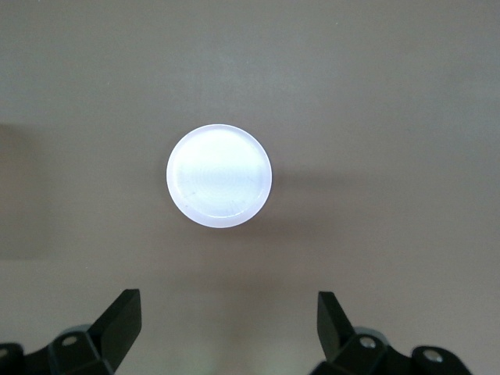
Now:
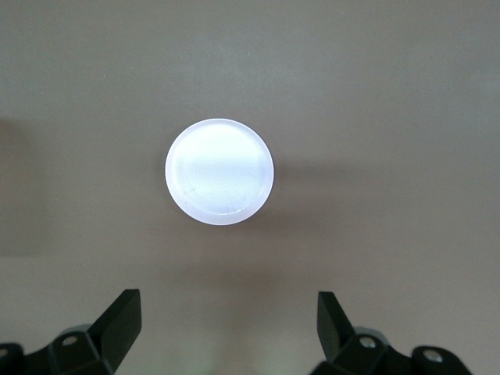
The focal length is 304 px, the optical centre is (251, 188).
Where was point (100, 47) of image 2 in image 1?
[104, 56]
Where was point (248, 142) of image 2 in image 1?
[247, 147]
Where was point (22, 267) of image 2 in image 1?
[25, 270]
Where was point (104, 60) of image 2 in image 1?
[108, 68]
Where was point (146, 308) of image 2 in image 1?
[147, 311]
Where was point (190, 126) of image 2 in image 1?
[190, 131]
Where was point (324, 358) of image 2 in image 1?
on the gripper
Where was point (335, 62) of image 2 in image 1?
[331, 70]
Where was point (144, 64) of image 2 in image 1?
[146, 72]
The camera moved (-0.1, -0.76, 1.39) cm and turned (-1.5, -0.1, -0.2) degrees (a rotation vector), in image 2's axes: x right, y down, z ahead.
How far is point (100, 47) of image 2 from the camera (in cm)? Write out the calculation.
Same point in image 1: (104, 56)
Lens distortion: small
Corrected for the turn = (104, 56) rotated by (1.5, 0.1, 0.2) degrees = (103, 46)
Parallax in x = 103 - 100 = 3 px, too small to triangulate
Depth by eye ~ 48.4 cm
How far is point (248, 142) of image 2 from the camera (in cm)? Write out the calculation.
Same point in image 1: (247, 147)
Lens distortion: small
Corrected for the turn = (247, 147) rotated by (1.5, 0.1, 0.2) degrees = (248, 139)
Parallax in y = 139 - 142 = -3 px, too small to triangulate
Depth by eye ~ 51.3 cm
